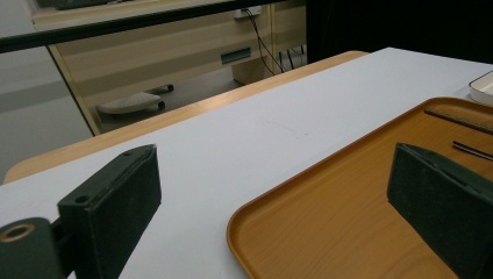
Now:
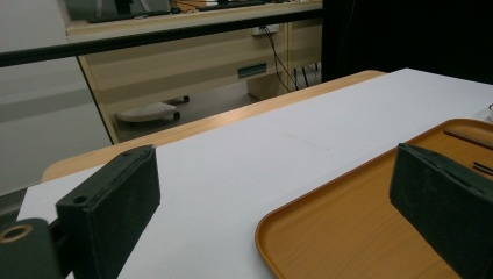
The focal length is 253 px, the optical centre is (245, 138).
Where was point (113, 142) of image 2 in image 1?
[94, 134]
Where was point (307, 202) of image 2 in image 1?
[283, 192]
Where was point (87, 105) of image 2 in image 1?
[63, 98]
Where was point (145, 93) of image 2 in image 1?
[126, 83]
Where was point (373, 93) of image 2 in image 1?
[355, 74]
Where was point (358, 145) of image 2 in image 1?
[338, 129]
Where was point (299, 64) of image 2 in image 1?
[284, 47]
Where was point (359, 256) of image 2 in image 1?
[336, 247]
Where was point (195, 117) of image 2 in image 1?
[181, 106]
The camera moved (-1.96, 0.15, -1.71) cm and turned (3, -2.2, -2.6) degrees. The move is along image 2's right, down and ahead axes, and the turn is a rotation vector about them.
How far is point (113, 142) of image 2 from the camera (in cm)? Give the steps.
Match in image 1: (94, 134)
Lens distortion: small
Corrected for the turn = (94, 134) rotated by (-3, 2.2, 2.6) degrees = (107, 141)
Parallax in x = 107 − 113 = -6 px, too small to triangulate
Estimated depth ≈ 131.8 cm
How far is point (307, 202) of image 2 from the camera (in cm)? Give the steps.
Match in image 1: (283, 192)
Lens distortion: small
Corrected for the turn = (283, 192) rotated by (-3, 2.2, 2.6) degrees = (291, 208)
Parallax in x = 291 − 307 = -16 px
Pixels from centre = 291 − 245 = 46 px
Depth = (focal length × move right − pixels from centre × move ahead) / parallax = (253 × (-1.96) − 46 × (-1.71)) / (-16) = (-495.88 − (-78.66)) / (-16) = -417.22 / (-16) = 26.1 cm
